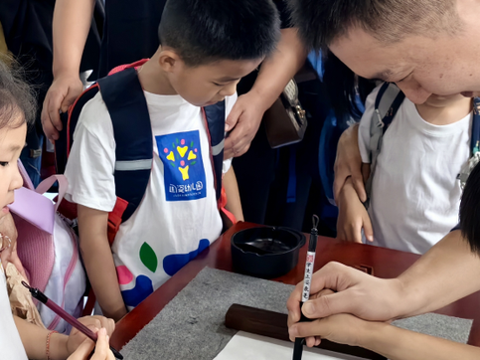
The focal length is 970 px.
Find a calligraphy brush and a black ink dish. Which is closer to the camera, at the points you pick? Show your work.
Calligraphy brush: at (303, 298), depth: about 142.2 cm
Black ink dish: at (265, 252), depth: about 168.2 cm
Compare the depths: 142.2 < 168.2
Closer to the camera: calligraphy brush
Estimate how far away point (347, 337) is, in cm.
137.5
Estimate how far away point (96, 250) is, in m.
1.843
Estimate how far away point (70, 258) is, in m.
1.880
